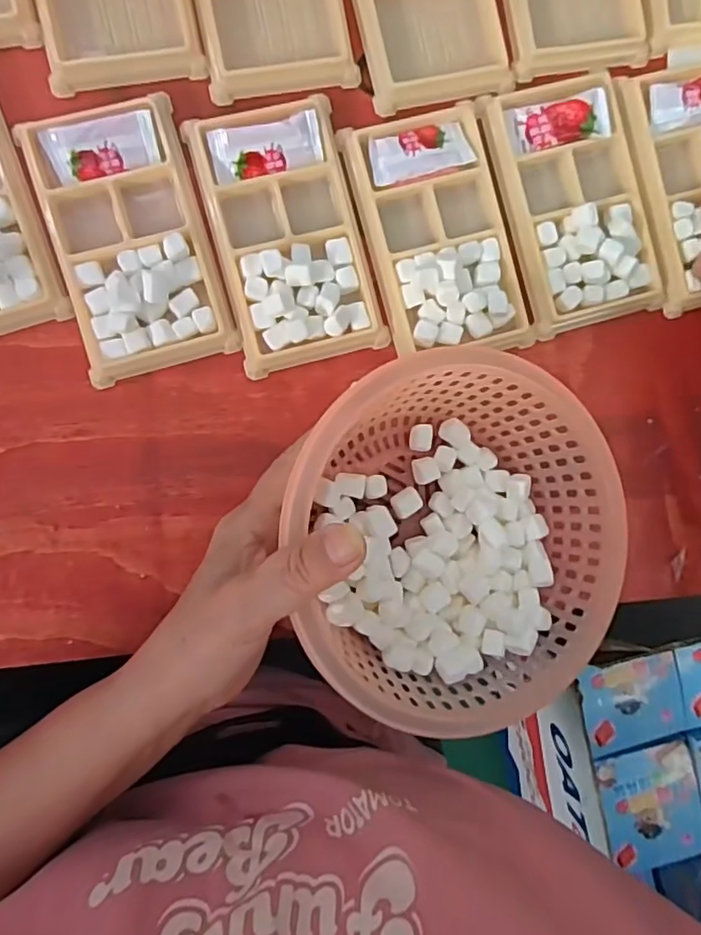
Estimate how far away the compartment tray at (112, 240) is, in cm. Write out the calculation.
Opposite edges: (88, 110), (163, 369)
Actual span ≈ 13.9 cm
Span in pixels = √((163 - 88)² + (369 - 110)²) = 270 px
Focal length ≈ 610 px
Depth = focal length · actual span / span in pixels = 610 · 13.9 / 270 = 31.4 cm
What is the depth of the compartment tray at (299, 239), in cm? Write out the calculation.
Opposite edges: (253, 109), (317, 361)
Actual span ≈ 13.8 cm
Span in pixels = √((317 - 253)² + (361 - 109)²) = 260 px
Depth = focal length · actual span / span in pixels = 610 · 13.8 / 260 = 32.4 cm
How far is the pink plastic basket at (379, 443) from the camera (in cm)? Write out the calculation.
Opposite edges: (452, 347), (452, 739)
Actual span ≈ 19.2 cm
Span in pixels = 739 - 347 = 392 px
Depth = focal length · actual span / span in pixels = 610 · 19.2 / 392 = 29.9 cm
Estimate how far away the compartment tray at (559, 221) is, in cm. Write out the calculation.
Opposite edges: (541, 86), (605, 321)
Actual span ≈ 13.6 cm
Span in pixels = √((605 - 541)² + (321 - 86)²) = 244 px
Depth = focal length · actual span / span in pixels = 610 · 13.6 / 244 = 34.0 cm
